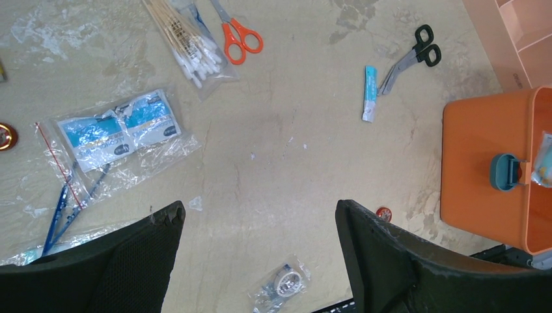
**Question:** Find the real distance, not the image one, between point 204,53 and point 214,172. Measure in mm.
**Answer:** 130 mm

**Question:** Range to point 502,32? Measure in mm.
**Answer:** 446 mm

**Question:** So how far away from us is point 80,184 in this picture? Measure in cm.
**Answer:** 27.1 cm

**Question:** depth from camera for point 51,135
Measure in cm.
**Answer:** 26.0 cm

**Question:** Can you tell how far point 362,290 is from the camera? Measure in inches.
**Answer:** 4.7 in

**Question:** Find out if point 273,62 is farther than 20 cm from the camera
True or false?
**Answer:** true

